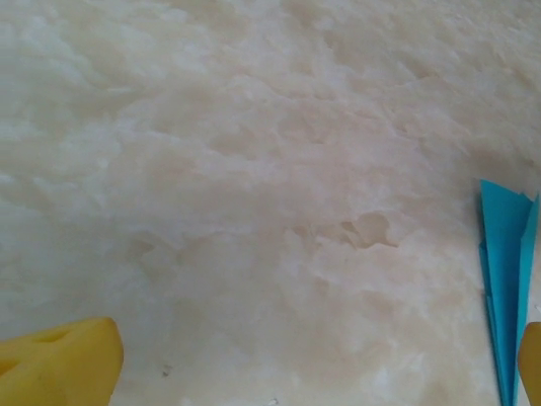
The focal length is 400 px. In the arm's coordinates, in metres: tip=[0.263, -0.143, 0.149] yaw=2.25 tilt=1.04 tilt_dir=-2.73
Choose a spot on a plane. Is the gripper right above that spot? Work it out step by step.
Plane: at (508, 285)
Spot straight below the gripper: (207, 385)
Error right in the image ≈ 0.215 m
Error up in the image ≈ 0.078 m
Image right, in the arm's axes = (cos(yaw), sin(yaw)) = (cos(2.25), sin(2.25)) = (-0.628, 0.778)
Image up, in the arm's axes = (-sin(yaw), cos(yaw)) = (-0.778, -0.628)
Move = error right * image right + error up * image up = 0.215 * (-0.628, 0.778) + 0.078 * (-0.778, -0.628) = (-0.196, 0.118) m
Target = tip + move = (0.263, -0.143) + (-0.196, 0.118) = (0.067, -0.025) m
Distance to move = sqrt((-0.196)^2 + 0.118^2) = 0.229 m
Lined up (within 0.02 m)? 0.229 >= 0.02, so no
